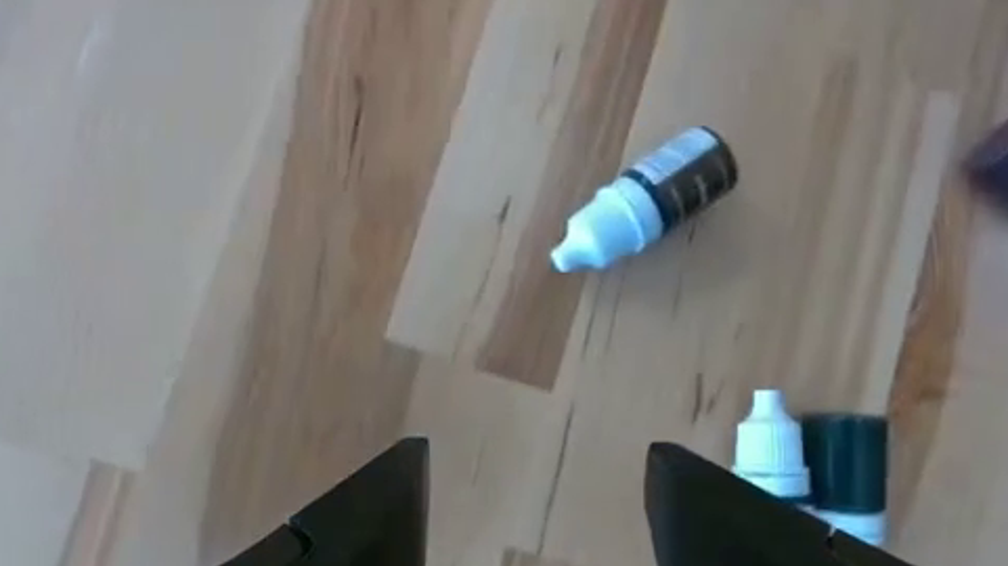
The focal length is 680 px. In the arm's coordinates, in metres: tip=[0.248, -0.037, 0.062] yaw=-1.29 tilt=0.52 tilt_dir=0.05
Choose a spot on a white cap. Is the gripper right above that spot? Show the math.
White cap: at (770, 460)
Spot straight below the gripper: (498, 473)
Gap right in the picture ≈ 0.063 m
Gap up in the picture ≈ 0.004 m
Picture right, in the arm's axes = (cos(yaw), sin(yaw)) = (cos(-1.29), sin(-1.29)) = (0.277, -0.961)
Picture up, in the arm's axes = (-sin(yaw), cos(yaw)) = (0.961, 0.277)
Move = gap right · picture right + gap up · picture up = 0.063 · (0.277, -0.961) + 0.004 · (0.961, 0.277) = (0.021, -0.059) m
New position = tip + move = (0.248, -0.037) + (0.021, -0.059) = (0.269, -0.096) m
Length of the move = √(0.021² + (-0.059)²) = 0.063 m
Lined up (within 0.02 m)? 0.063 ≥ 0.02, so no
